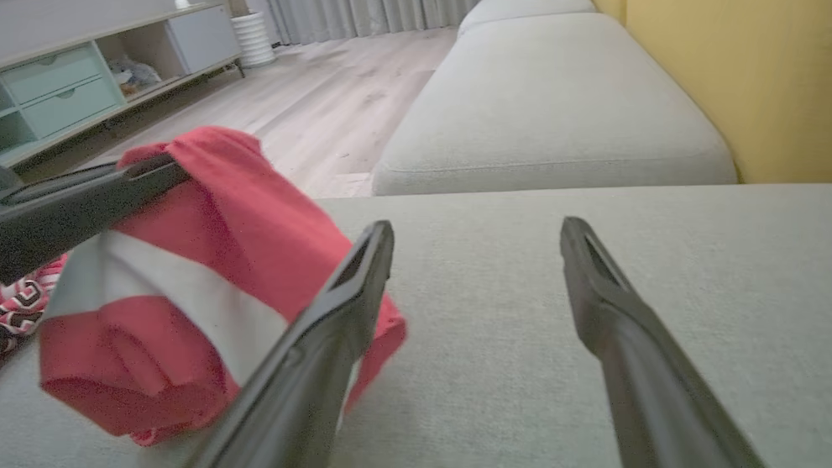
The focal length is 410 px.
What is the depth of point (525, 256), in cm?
36.5
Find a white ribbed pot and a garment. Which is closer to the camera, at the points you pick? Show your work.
White ribbed pot: at (248, 25), depth ≈ 302.5 cm
Garment: at (188, 286), depth ≈ 16.8 cm
Compare the depths: 16.8 < 302.5
Closer to the camera: garment
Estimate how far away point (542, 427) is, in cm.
23.9
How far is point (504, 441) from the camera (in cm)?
23.6
